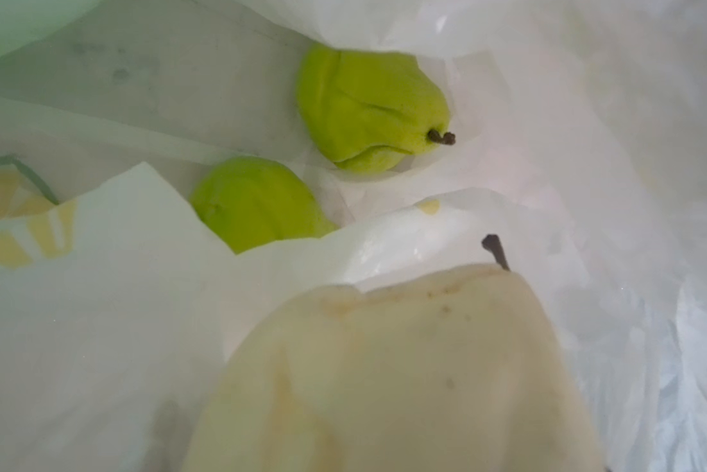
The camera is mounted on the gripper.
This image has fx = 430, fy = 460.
In your own frame, how far and which ways do you need to move to touch the green pear at (x=373, y=109)? -> Approximately 11 millimeters to the left, 19 millimeters up and 137 millimeters forward.
